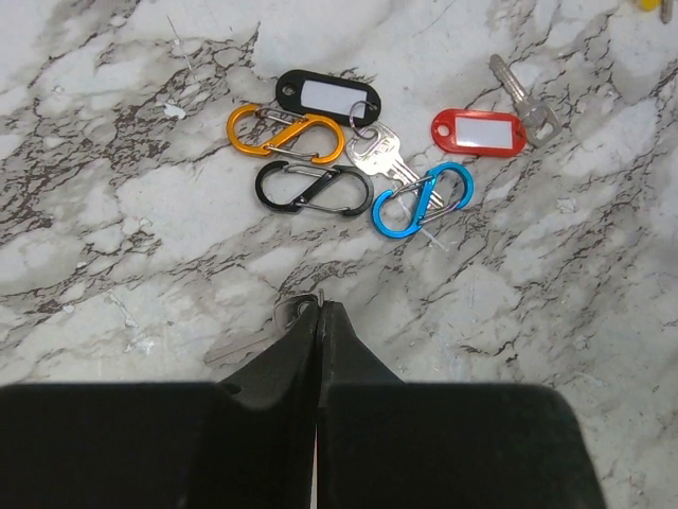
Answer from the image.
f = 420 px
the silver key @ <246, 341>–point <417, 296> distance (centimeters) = 7.7
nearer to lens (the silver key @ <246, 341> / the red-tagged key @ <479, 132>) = silver key
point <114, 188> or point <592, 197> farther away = point <592, 197>
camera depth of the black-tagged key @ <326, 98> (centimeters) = 18.9
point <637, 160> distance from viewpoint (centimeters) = 22.2
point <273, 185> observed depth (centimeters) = 18.2
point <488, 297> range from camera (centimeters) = 19.4
